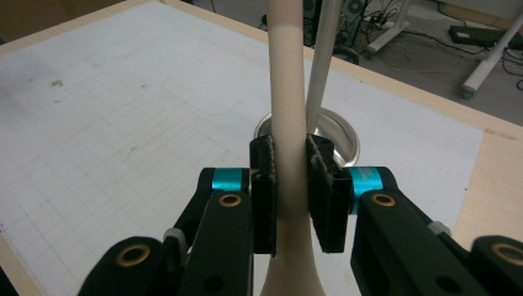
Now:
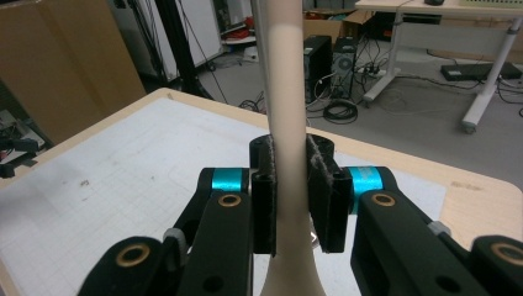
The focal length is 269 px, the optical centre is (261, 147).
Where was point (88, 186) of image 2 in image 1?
[61, 87]
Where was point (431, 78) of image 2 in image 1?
[437, 37]
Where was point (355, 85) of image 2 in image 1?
[360, 34]
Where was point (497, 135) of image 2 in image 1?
[492, 103]
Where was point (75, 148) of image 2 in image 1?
[44, 43]
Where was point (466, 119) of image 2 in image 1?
[467, 83]
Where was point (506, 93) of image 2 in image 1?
[509, 63]
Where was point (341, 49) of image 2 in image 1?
out of view
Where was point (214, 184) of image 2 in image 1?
on the gripper
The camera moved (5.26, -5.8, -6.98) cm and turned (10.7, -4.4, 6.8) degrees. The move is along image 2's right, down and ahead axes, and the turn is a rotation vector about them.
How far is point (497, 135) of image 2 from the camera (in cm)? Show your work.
Match in image 1: (492, 103)
Lens distortion: small
Without the rotation = (492, 103) rotated by (-10.7, 4.4, -6.8) degrees = (520, 123)
Parallax in x = 520 - 497 = 23 px
Pixels from centre = 520 - 261 = 259 px
Depth = (focal length * move right - pixels from centre * move ahead) / parallax = (269 * 5.26 - 259 * (-6.98)) / 23 = (1414.94 - (-1807.82)) / 23 = 3222.76 / 23 = 140.1 cm
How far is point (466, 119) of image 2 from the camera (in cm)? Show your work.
Match in image 1: (467, 83)
Lens distortion: small
Without the rotation = (467, 83) rotated by (-10.7, 4.4, -6.8) degrees = (487, 106)
Parallax in x = 487 - 466 = 21 px
Pixels from centre = 487 - 261 = 226 px
Depth = (focal length * move right - pixels from centre * move ahead) / parallax = (269 * 5.26 - 226 * (-6.98)) / 21 = (1414.94 - (-1577.48)) / 21 = 2992.42 / 21 = 142.5 cm
